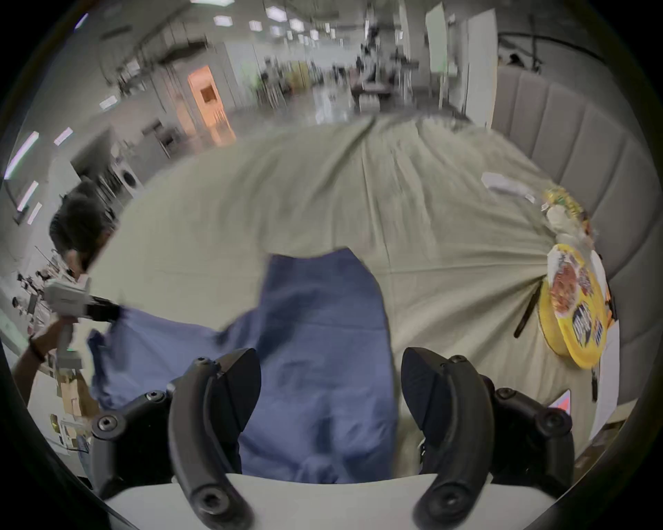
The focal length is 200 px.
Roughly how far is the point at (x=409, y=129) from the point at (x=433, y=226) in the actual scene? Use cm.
Around 47.0 cm

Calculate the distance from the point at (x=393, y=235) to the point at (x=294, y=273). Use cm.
Around 15.3 cm

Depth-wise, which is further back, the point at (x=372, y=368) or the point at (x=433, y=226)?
The point at (x=433, y=226)

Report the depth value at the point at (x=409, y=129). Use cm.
Around 52.0 cm

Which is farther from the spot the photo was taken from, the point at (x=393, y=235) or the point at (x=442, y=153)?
The point at (x=442, y=153)

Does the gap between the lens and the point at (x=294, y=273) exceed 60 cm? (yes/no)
No

